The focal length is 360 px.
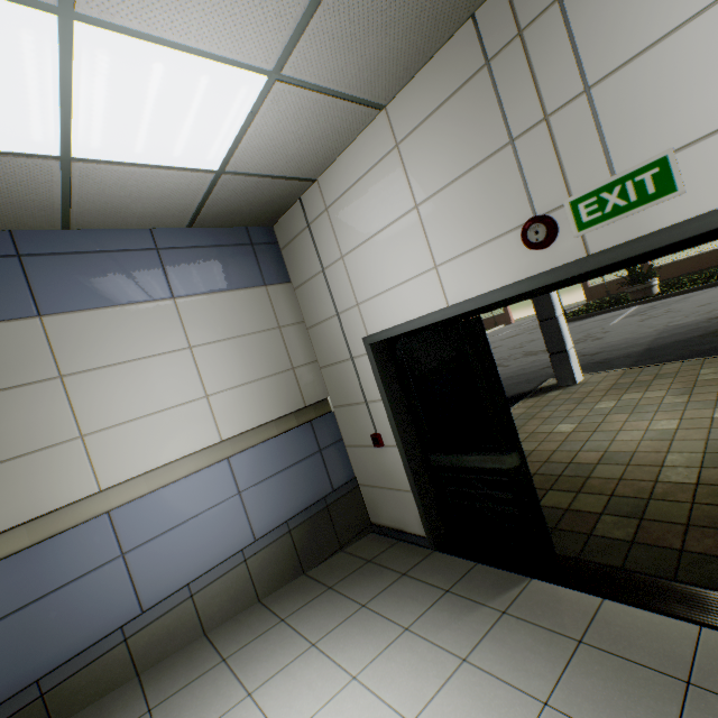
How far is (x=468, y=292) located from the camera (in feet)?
8.82

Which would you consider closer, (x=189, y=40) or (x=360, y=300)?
(x=189, y=40)

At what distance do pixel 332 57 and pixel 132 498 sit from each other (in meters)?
3.50

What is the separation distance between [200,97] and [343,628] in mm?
3798

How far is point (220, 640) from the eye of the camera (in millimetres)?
2988

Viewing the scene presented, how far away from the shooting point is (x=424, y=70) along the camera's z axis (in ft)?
8.21

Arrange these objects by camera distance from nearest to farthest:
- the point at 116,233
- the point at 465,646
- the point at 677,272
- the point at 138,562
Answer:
the point at 465,646
the point at 138,562
the point at 116,233
the point at 677,272

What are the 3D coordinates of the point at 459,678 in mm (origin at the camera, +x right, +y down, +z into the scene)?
(595, 1893, 2129)

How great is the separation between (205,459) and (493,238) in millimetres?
3058

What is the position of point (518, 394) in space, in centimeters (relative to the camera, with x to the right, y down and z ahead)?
(377, 83, 847)

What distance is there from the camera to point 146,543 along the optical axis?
2984 millimetres

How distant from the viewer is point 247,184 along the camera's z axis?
3223 mm

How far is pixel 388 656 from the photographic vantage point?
241cm

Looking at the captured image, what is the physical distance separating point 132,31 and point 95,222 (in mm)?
1854

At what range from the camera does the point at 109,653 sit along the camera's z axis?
8.87 feet

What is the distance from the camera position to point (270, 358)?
3994mm

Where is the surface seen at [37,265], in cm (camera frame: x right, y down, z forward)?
(-257, -75, 288)

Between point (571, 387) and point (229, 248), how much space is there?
719 cm

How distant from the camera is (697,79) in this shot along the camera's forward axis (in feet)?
5.30

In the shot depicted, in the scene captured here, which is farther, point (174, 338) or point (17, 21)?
point (174, 338)

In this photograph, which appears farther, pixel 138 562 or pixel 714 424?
pixel 714 424

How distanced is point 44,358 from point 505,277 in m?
3.52

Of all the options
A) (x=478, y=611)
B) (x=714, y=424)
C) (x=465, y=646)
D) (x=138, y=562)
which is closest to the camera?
(x=465, y=646)
